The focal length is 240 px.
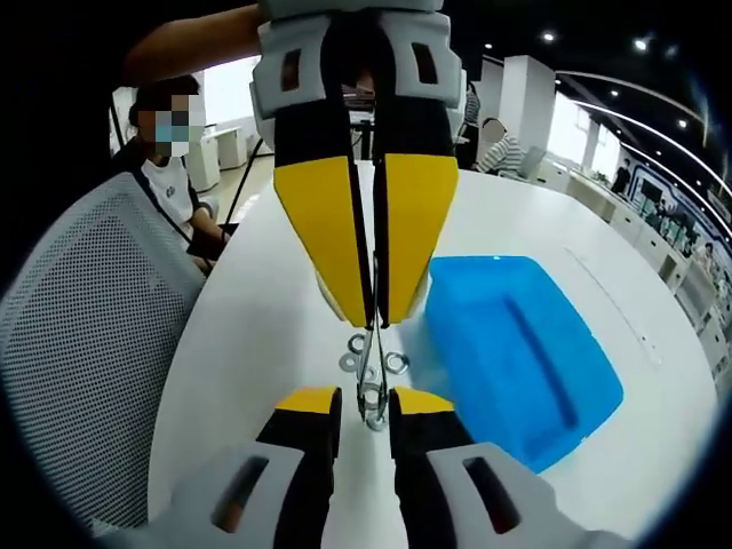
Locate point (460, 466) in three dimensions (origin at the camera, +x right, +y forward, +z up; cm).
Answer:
(2.6, 4.9, -5.2)

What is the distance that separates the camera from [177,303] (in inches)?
7.70

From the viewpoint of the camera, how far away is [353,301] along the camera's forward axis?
64 mm

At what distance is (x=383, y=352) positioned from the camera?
0.178 metres

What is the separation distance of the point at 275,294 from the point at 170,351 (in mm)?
130

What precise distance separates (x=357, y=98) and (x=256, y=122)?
84.0 centimetres

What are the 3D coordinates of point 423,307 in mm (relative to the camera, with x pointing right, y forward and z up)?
(51, 217, -25)

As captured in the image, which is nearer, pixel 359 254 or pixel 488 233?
pixel 359 254

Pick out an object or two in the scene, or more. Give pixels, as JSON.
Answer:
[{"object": "grey mesh chair", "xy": [92, 343]}, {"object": "thin metal tweezers", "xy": [370, 343]}]

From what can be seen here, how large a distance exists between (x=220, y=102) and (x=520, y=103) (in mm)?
5038

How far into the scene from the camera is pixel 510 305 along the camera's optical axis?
217 mm

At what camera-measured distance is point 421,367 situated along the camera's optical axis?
169mm

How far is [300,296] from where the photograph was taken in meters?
0.218

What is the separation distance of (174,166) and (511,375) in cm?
91.5

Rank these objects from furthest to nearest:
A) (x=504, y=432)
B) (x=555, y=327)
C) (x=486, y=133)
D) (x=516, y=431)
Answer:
(x=486, y=133)
(x=555, y=327)
(x=516, y=431)
(x=504, y=432)

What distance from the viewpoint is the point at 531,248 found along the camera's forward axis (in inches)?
12.82

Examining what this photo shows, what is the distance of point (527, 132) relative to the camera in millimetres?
2799

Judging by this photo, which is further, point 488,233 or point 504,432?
point 488,233
